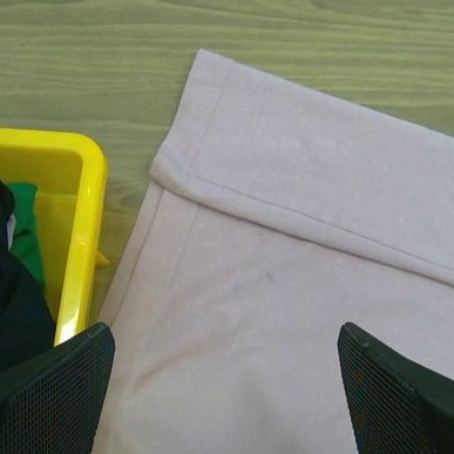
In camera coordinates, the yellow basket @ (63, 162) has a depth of 27.1 cm.
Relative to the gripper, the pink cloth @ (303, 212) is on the right.
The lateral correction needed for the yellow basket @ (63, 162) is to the left.
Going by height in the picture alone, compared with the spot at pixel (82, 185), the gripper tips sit lower.
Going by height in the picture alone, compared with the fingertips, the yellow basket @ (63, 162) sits higher.
